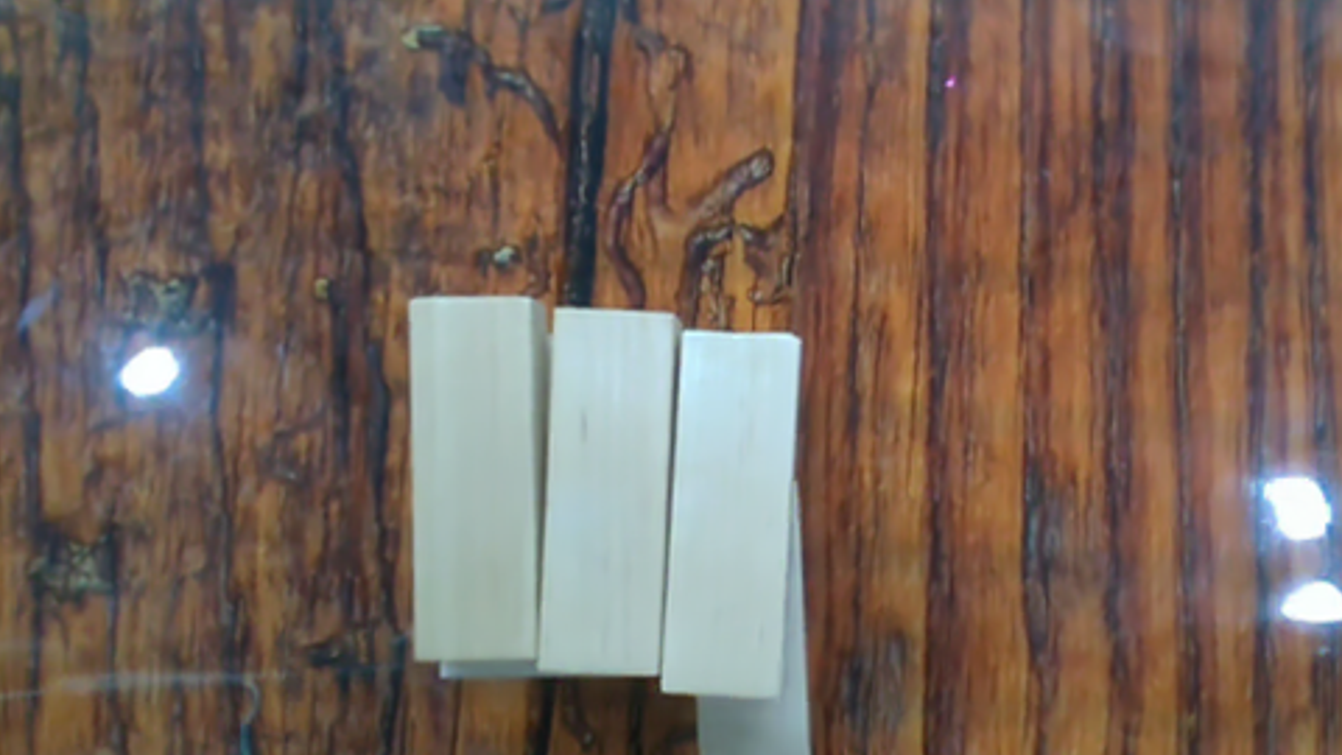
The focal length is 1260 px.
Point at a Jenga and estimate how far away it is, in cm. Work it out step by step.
Pixel: (605, 490)
Opposite edges: (599, 674), (616, 311)
Apparent size = sqrt((616 - 599)^2 + (674 - 311)^2) = 363 px
Actual size ≈ 7.4 cm
Depth = focal length * actual size / apparent size = 1260 * 7.4 / 363 = 25.7 cm
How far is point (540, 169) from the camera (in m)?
0.348
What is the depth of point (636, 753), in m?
0.346
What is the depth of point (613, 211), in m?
0.348
